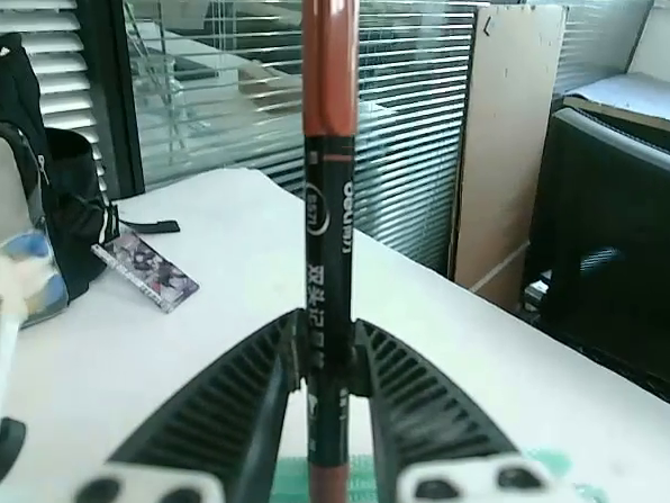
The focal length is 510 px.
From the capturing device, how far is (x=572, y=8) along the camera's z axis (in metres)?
1.244

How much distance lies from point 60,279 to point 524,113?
107.7cm

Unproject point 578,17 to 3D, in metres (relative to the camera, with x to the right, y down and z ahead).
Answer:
(0.625, -0.601, 1.278)

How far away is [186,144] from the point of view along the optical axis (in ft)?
2.434

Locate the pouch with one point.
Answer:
(553, 461)

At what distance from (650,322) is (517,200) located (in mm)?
804

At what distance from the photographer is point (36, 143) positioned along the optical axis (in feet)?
1.411

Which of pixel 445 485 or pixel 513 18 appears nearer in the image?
pixel 445 485

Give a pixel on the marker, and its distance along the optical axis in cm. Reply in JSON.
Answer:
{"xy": [322, 200], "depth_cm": 12.2}

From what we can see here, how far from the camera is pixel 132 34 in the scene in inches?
24.75

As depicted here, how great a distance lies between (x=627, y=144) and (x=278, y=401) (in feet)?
1.539

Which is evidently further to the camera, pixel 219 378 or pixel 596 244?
pixel 596 244

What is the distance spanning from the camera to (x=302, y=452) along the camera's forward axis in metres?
0.380

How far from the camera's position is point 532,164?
1.329 meters

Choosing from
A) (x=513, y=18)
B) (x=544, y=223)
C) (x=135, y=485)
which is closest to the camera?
(x=135, y=485)

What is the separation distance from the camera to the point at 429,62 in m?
1.008

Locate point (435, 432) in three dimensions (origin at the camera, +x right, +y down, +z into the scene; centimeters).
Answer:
(1.8, 3.3, 9.1)

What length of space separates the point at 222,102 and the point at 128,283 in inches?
13.11

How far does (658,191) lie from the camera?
44.8cm
